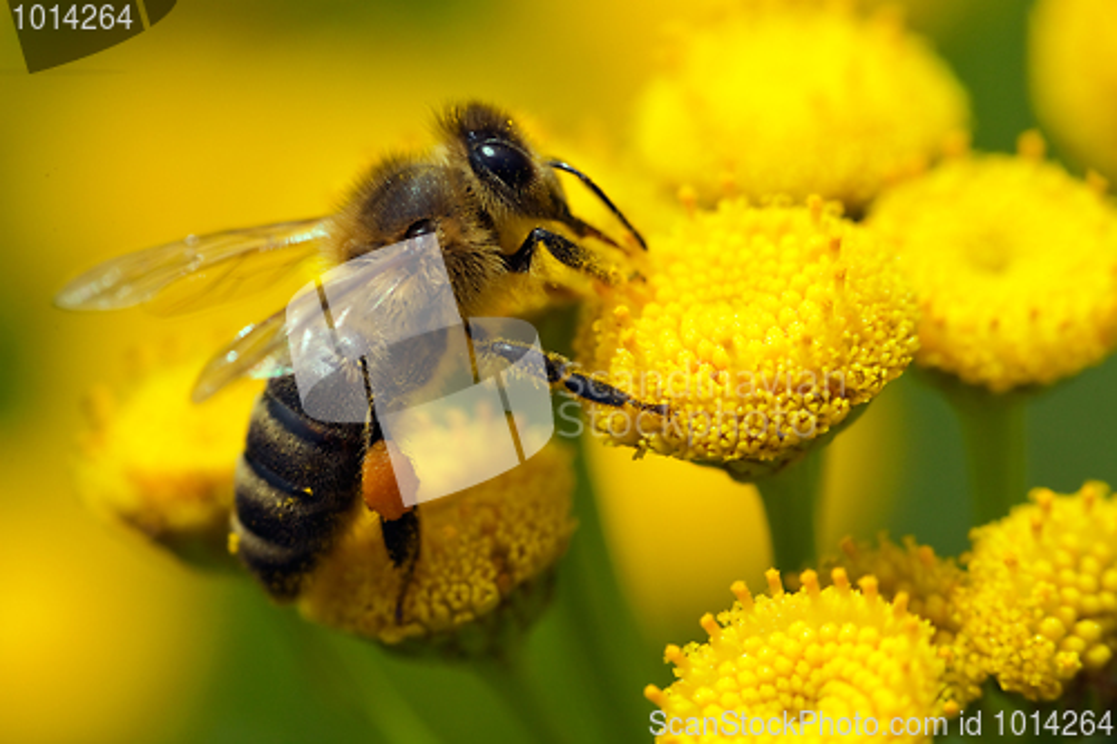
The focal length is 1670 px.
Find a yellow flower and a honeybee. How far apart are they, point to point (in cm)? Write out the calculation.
Yellow flower: at (749, 334), depth ~ 4.0 cm
Honeybee: at (383, 211), depth ~ 4.3 cm
Offset in the image plane ~ 1.0 cm
Depth offset = 4.3 - 4.0 = 0.3 cm
Straight-line distance = sqrt(offset in the image plane**2 + depth offset**2) = sqrt(1.0**2 + 0.3**2) = 1.0 cm
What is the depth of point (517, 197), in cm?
4.4
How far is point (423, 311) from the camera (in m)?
0.04
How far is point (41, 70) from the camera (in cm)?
5.0
